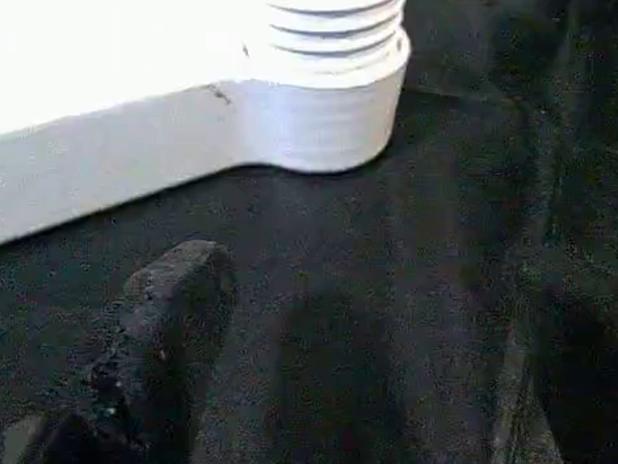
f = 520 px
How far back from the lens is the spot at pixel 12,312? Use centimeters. Around 14.4 centimeters.
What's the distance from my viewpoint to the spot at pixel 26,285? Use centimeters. Around 15.1 centimeters.
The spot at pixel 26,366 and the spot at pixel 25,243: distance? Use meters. Around 0.044 meters.
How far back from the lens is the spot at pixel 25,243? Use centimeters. Around 16.1 centimeters.
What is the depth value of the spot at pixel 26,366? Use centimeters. Around 13.4 centimeters.
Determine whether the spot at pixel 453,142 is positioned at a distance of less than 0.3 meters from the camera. Yes.
